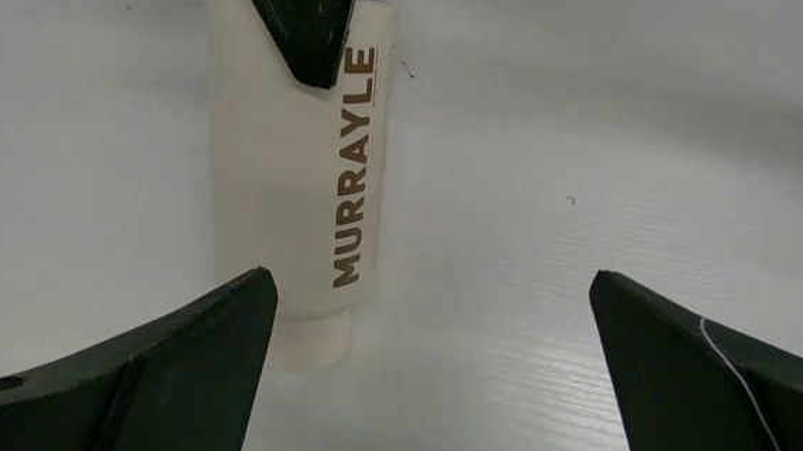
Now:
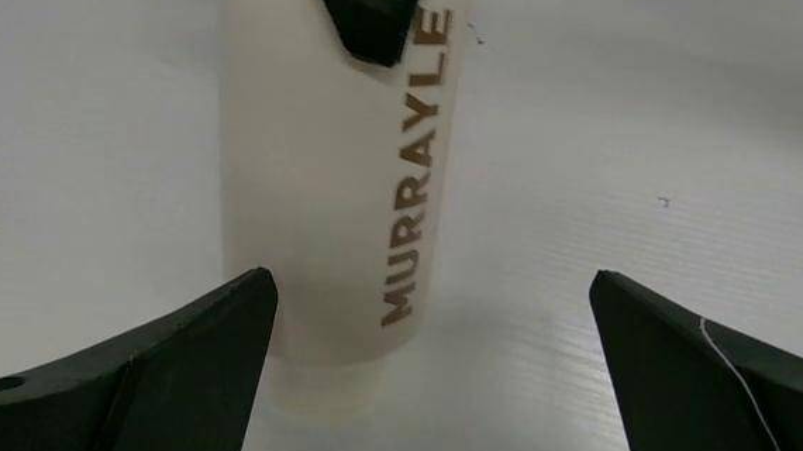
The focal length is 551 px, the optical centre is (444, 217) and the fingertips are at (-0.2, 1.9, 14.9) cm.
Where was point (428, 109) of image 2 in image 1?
[361, 120]
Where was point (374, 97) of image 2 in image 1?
[316, 112]
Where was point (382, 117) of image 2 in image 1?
[324, 126]
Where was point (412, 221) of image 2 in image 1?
[353, 205]
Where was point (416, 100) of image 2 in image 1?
[350, 113]
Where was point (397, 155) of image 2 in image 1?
[338, 154]
